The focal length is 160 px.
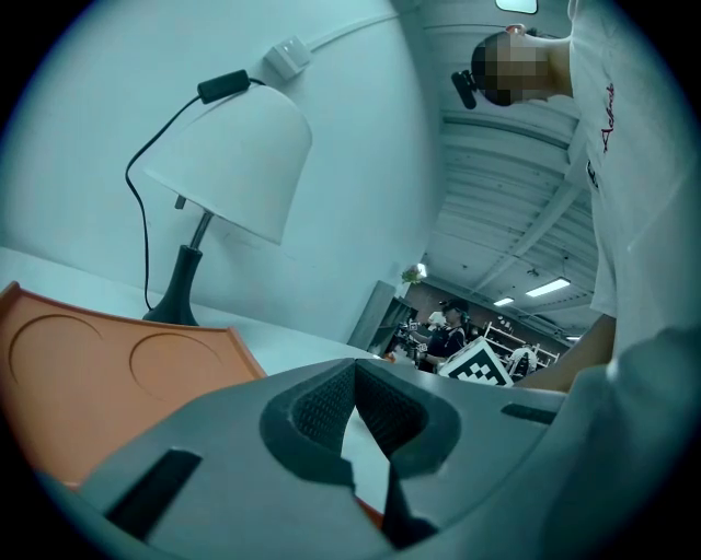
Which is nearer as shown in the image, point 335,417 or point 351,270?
point 335,417

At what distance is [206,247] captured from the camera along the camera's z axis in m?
0.277

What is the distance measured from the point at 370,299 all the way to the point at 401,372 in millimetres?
973

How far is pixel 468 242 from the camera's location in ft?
8.699

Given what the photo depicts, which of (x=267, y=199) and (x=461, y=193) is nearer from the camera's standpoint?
(x=267, y=199)

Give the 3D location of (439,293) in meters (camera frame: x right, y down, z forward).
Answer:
(2.525, 0.477, 4.489)

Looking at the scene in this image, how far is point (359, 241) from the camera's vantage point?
0.726 m

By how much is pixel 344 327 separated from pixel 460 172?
6.751ft

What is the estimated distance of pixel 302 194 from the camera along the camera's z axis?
0.419 meters

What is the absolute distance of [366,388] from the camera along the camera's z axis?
0.088 meters

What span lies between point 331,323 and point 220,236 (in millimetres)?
614

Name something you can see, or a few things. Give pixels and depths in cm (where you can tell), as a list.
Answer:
- white table lamp [225,165]: 11.6 cm
- orange lid [100,384]

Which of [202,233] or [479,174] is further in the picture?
[479,174]

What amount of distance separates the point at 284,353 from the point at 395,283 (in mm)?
1119

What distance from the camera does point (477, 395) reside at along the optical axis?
0.050 meters

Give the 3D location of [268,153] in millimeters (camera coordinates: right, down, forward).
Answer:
(-94, -139, 148)

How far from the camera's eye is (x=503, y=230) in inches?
74.26

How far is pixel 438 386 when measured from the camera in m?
0.062
